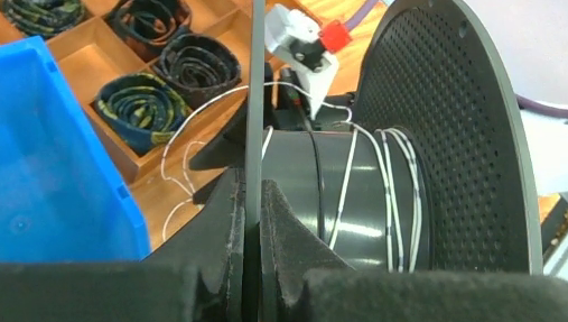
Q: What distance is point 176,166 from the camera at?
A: approximately 0.549 m
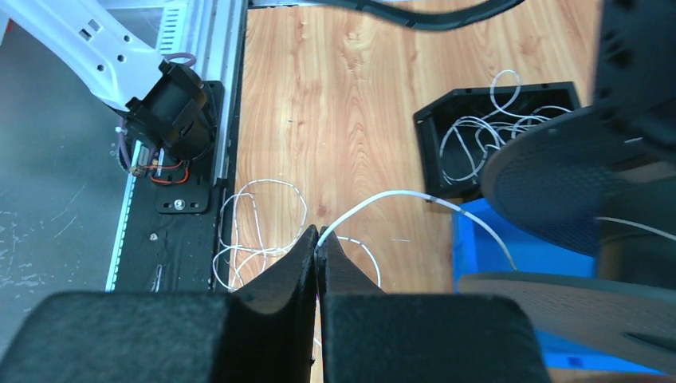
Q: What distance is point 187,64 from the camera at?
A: approximately 0.432 m
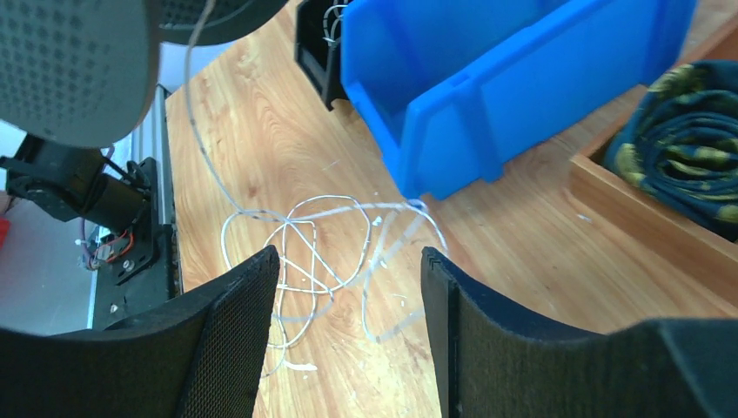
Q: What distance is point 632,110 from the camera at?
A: approximately 0.227 m
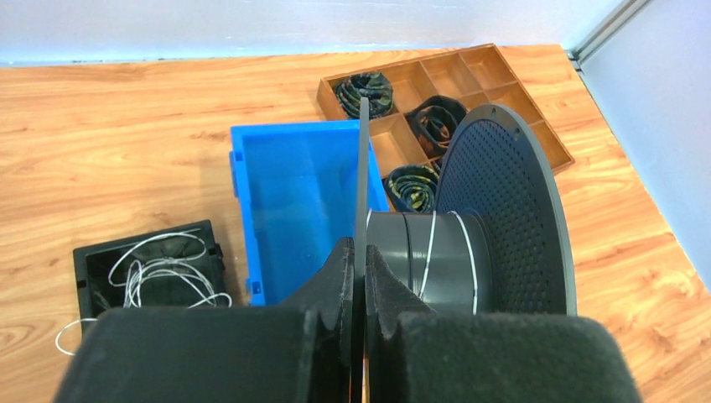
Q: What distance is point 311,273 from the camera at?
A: approximately 0.452 m
